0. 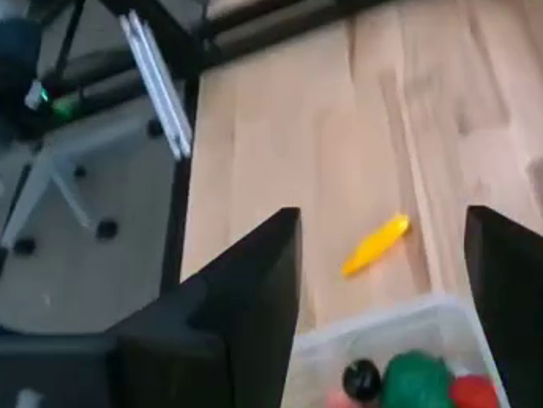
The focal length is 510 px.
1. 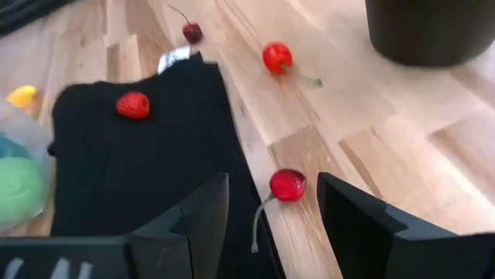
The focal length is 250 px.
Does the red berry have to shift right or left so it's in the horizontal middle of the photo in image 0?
left
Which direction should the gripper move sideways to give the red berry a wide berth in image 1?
right
